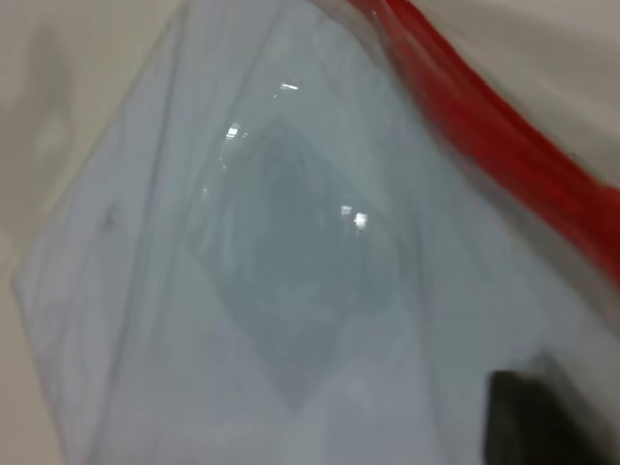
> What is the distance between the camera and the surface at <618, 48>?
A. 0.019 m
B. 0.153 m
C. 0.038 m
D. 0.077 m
B. 0.153 m
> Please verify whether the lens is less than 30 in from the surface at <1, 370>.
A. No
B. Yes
B. Yes
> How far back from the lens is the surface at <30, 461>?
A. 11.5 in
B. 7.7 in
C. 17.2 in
A. 11.5 in
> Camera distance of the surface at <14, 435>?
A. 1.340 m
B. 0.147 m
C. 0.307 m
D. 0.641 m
C. 0.307 m
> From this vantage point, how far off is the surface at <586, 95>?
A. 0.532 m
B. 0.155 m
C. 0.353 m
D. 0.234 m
B. 0.155 m
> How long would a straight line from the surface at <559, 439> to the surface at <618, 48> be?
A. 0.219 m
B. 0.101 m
B. 0.101 m
